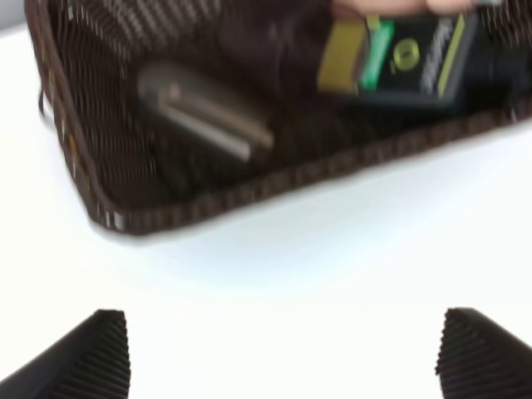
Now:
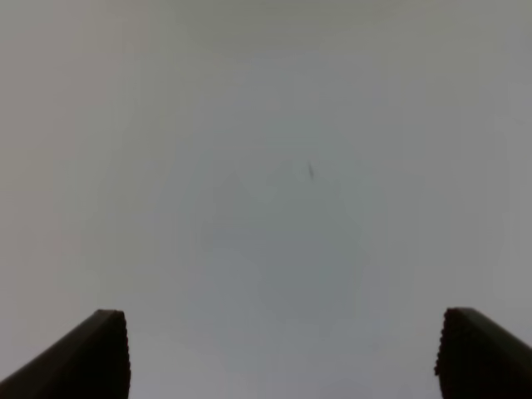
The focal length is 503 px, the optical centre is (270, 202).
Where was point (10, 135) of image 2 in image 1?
out of view
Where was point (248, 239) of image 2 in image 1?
out of view
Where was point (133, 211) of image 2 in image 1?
out of view
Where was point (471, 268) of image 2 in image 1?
out of view
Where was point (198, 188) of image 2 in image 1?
out of view
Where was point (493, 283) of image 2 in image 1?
out of view
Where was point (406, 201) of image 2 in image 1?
out of view
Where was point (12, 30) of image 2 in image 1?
out of view
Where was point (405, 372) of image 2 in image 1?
out of view
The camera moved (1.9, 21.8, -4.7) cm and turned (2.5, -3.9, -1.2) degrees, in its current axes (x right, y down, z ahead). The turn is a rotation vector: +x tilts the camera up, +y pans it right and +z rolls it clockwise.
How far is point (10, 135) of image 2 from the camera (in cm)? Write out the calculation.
In image 1: out of view, so can't triangulate
Depth ≈ 41.9 cm
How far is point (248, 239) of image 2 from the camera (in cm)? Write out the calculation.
In image 1: out of view, so can't triangulate
Depth ≈ 39.7 cm
